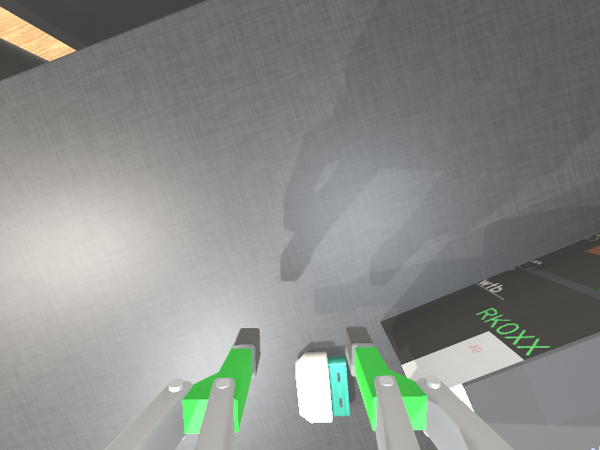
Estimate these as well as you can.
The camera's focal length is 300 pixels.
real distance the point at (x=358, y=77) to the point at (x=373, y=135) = 3 centimeters.
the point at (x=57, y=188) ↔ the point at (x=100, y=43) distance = 8 centimeters.
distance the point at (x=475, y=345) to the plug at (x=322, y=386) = 8 centimeters.
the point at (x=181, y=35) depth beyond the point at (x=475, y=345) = 4 centimeters.
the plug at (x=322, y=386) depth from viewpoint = 16 centimeters.
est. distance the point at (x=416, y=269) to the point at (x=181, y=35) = 18 centimeters.
